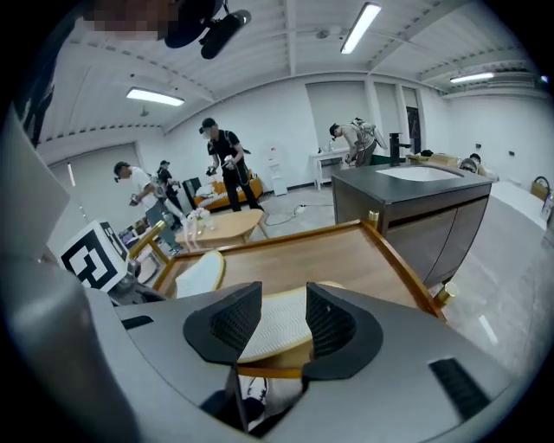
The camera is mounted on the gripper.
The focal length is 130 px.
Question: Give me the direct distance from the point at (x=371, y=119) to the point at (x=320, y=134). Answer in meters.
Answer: 1.42 m.

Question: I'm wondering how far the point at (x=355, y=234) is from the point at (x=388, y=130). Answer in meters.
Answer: 4.07 m.

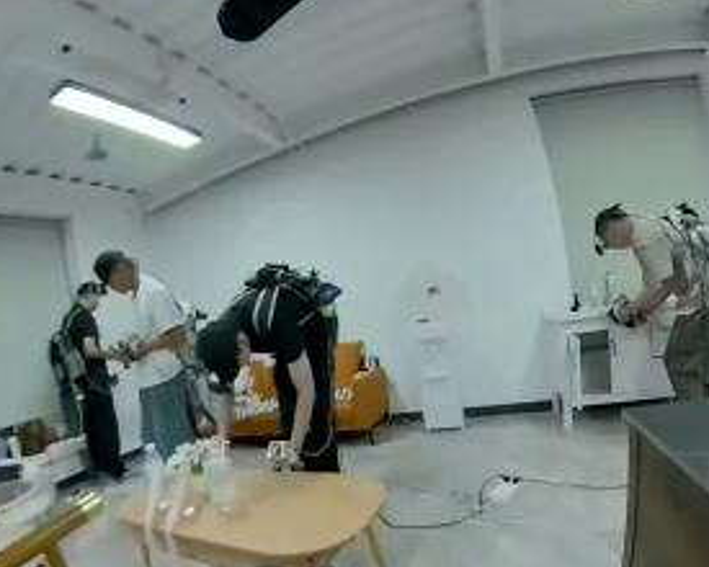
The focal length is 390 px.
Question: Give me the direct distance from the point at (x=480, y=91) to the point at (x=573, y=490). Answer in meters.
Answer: 2.96 m.

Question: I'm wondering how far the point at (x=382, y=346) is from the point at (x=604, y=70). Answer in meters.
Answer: 2.92 m.

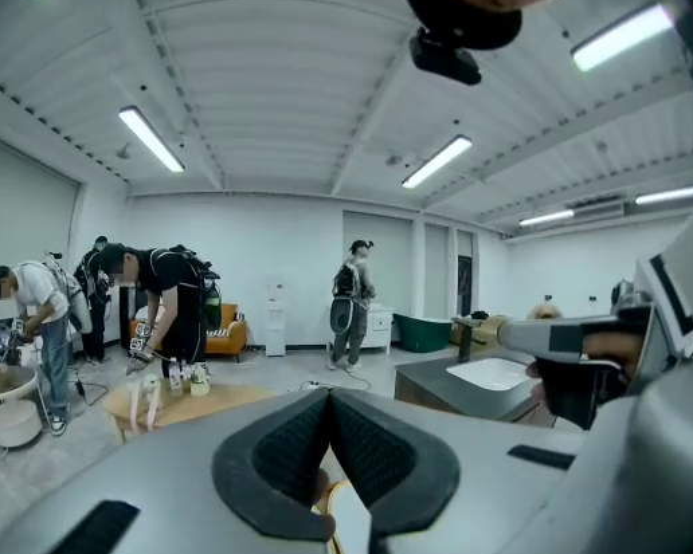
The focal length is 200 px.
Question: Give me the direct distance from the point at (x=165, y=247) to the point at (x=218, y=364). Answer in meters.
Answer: 2.16 m.

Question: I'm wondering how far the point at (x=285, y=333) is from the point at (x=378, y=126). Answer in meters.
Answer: 3.13 m.

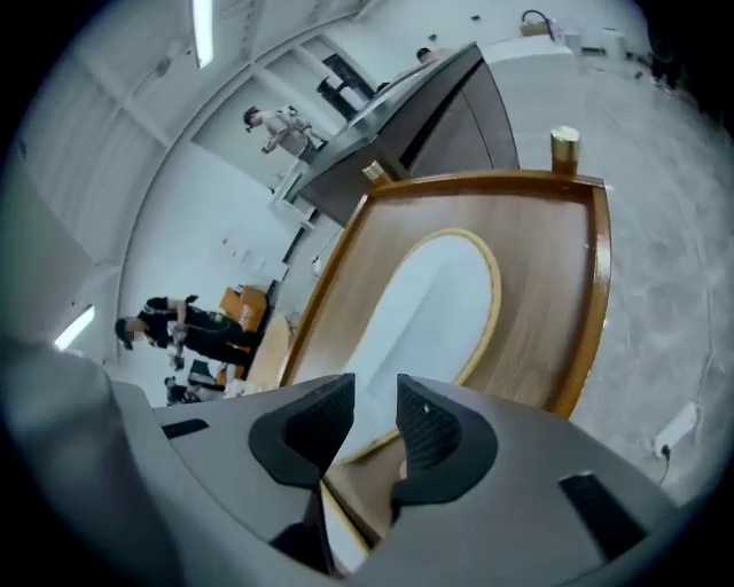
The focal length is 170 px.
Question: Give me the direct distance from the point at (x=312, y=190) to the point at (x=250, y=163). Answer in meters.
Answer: 2.98 m.

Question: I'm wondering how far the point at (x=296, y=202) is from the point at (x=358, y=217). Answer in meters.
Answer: 2.73 m.

